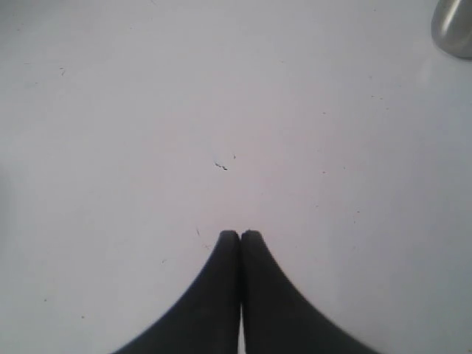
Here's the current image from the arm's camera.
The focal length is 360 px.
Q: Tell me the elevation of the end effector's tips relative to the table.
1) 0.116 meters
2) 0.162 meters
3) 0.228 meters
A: 2)
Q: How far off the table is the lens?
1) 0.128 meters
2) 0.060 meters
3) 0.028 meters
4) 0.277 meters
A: 4)
